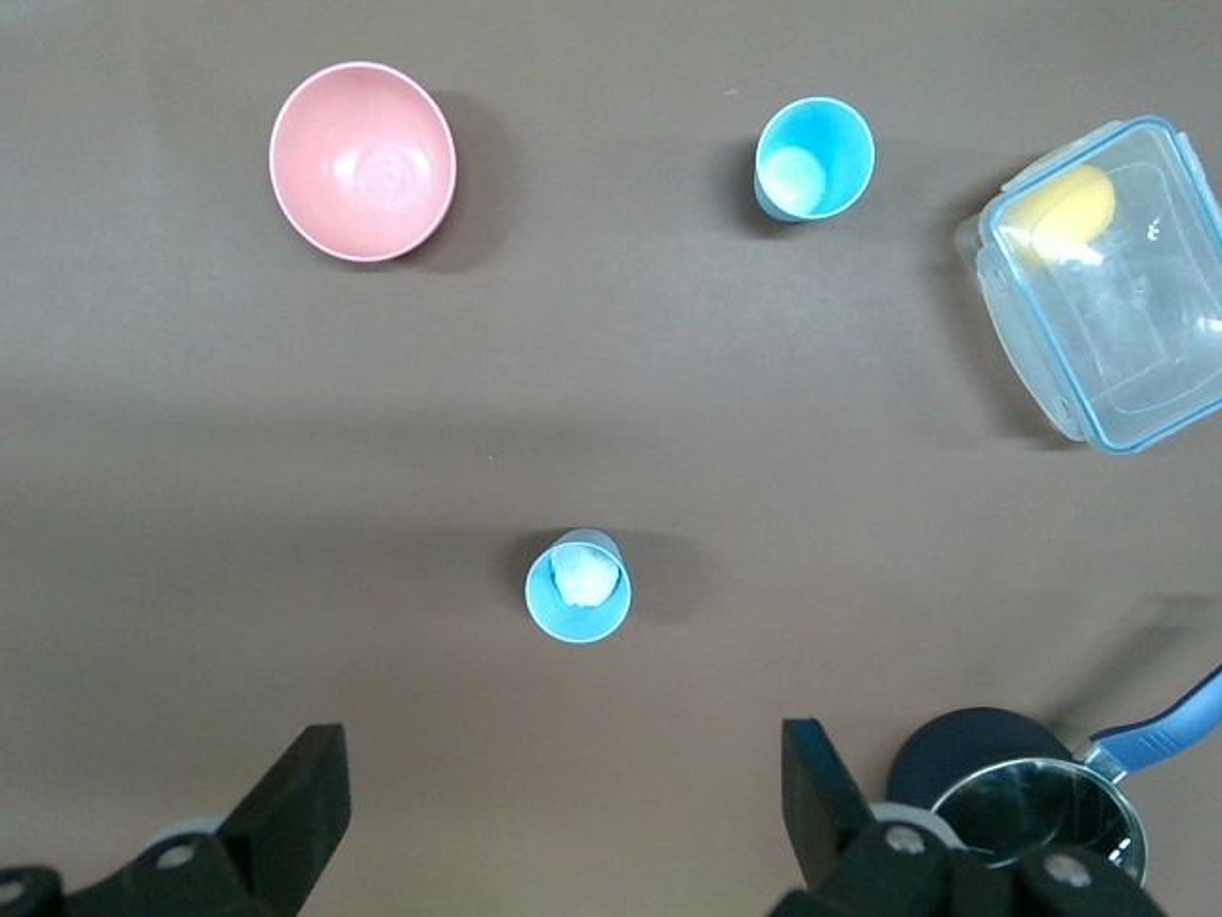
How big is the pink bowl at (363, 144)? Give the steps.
Physical size ≈ 13.4 cm
Edge pixels: (296, 228), (429, 95)
Size in the image = sqrt((429 - 296)^2 + (228 - 95)^2) = 188 px
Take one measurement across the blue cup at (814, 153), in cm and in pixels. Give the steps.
Physical size ≈ 8.7 cm
Edge pixels: (814, 98), (814, 218)
Size in the image = 218 - 98 = 120 px
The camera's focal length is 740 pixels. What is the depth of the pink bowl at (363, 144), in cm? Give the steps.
Distance = focal length * physical size / size in the image = 740 * 13.4 / 188 = 52.7 cm
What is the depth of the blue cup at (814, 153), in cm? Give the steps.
Distance = focal length * physical size / size in the image = 740 * 8.7 / 120 = 53.6 cm
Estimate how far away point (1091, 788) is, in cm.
55.8
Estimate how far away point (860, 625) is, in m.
0.61
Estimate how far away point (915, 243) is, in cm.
56.0
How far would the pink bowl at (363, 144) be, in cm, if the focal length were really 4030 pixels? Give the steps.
Distance = focal length * physical size / size in the image = 4030 * 13.4 / 188 = 287.2 cm
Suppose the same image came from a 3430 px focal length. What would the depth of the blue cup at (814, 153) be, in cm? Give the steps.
Distance = focal length * physical size / size in the image = 3430 * 8.7 / 120 = 248.7 cm
